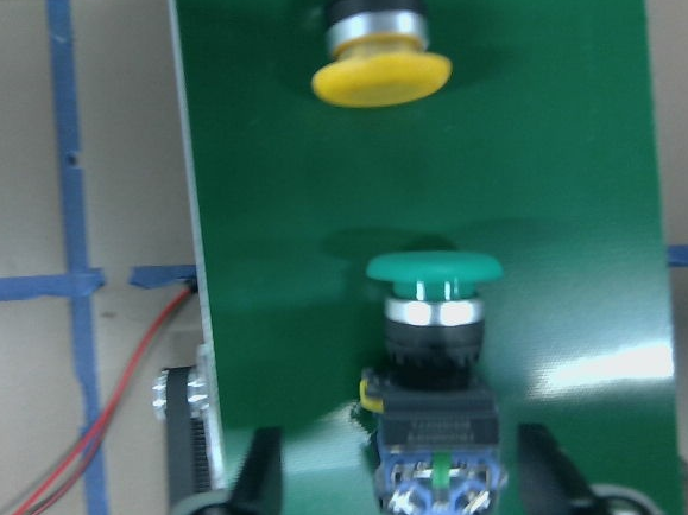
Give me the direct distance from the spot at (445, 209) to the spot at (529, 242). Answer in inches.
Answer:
approx. 1.1 inches
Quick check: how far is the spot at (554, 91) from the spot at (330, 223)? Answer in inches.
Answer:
approx. 3.2 inches
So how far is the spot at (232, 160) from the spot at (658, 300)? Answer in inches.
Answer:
approx. 5.6 inches
